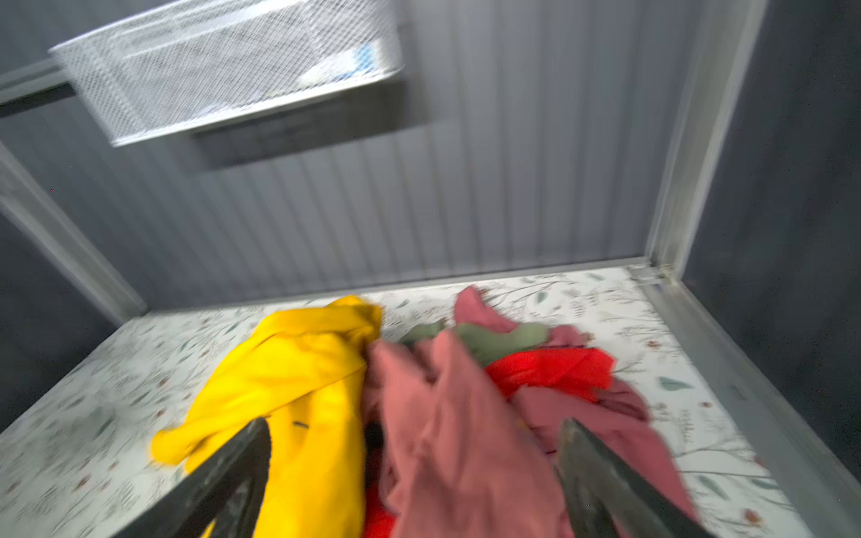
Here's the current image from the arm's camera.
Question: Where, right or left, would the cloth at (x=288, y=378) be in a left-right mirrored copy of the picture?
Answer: right

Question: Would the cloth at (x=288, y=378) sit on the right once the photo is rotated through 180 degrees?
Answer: yes

